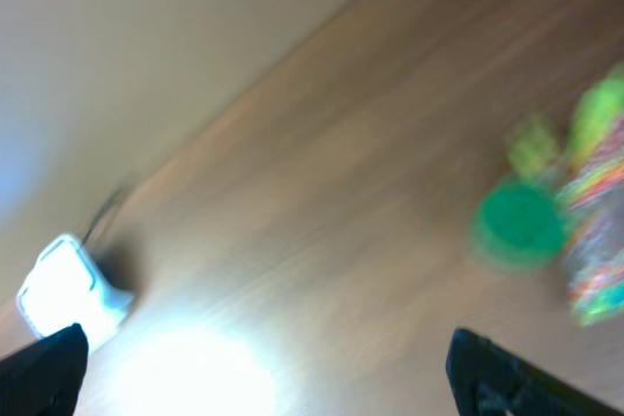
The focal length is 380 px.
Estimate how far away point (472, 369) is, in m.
0.08
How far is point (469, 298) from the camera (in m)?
0.36
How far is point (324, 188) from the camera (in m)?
0.45
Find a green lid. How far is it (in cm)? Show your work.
Location: (518, 225)
Opposite edges: (510, 262), (533, 184)
Size in pixels = sqrt((533 - 510)^2 + (262 - 184)^2) = 81 px
Actual size: about 7.6 cm
Depth = focal length * actual size / size in pixels = 380 * 7.6 / 81 = 35.7 cm
